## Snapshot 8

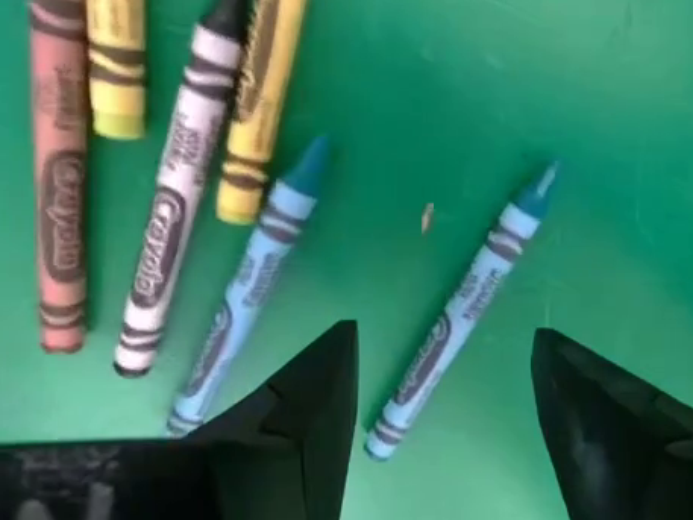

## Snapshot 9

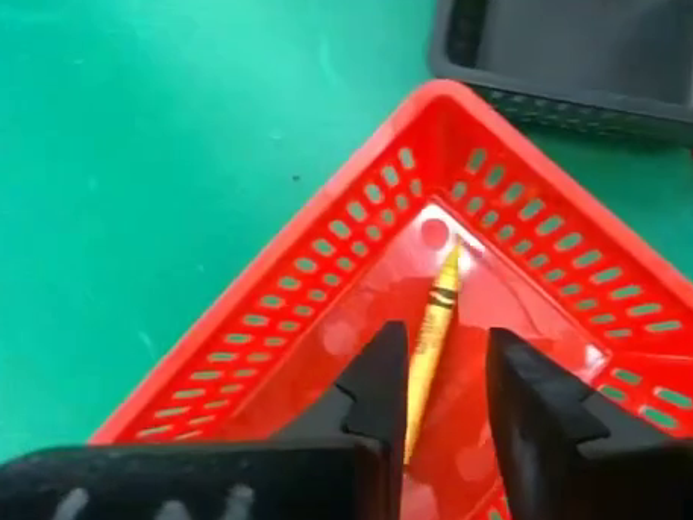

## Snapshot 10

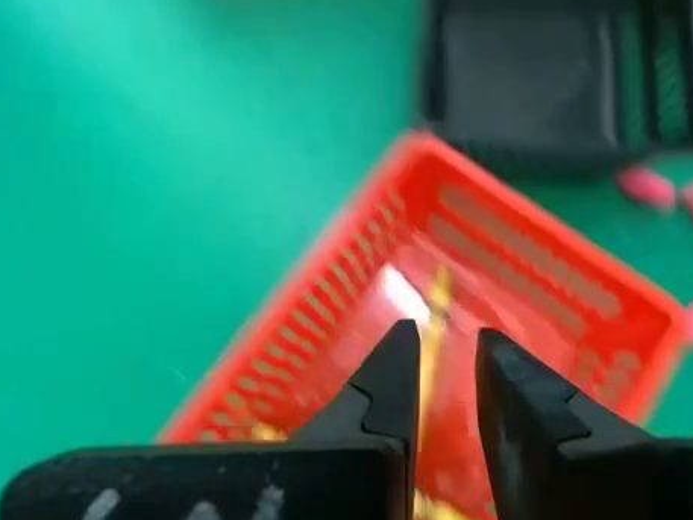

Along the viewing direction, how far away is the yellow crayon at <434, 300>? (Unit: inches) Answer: 8.2 inches
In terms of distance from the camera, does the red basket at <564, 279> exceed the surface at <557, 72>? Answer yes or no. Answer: no
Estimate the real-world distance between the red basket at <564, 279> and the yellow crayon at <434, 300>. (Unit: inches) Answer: 2.2 inches
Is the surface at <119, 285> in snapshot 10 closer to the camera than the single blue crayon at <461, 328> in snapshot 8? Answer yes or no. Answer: no
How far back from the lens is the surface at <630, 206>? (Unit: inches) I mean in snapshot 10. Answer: 8.5 inches
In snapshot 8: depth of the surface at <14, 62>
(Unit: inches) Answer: 3.8 inches
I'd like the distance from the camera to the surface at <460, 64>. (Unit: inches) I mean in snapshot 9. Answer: 6.7 inches
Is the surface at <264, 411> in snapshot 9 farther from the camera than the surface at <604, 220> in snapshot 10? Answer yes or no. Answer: no
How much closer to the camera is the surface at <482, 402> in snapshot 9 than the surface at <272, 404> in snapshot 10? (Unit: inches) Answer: 1.1 inches
